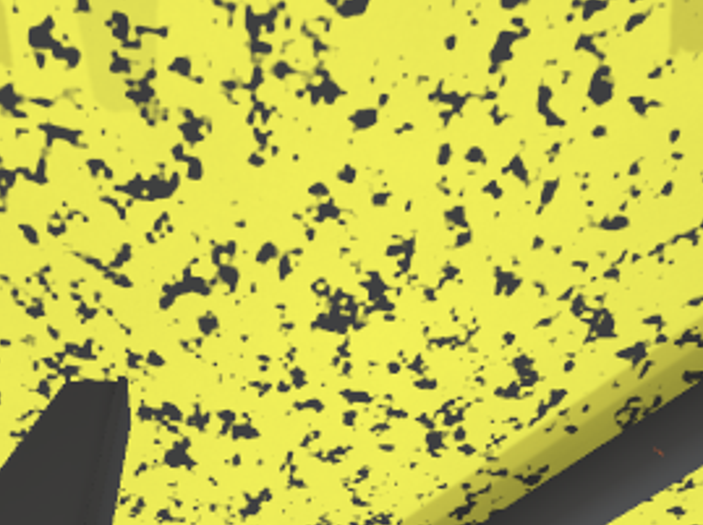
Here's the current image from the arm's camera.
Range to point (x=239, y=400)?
12.8 centimeters.
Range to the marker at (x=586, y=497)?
13.6 centimeters.
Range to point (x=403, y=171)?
11.5 centimeters.
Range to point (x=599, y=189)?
12.2 centimeters.
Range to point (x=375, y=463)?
13.9 centimeters.
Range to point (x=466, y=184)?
11.8 centimeters.
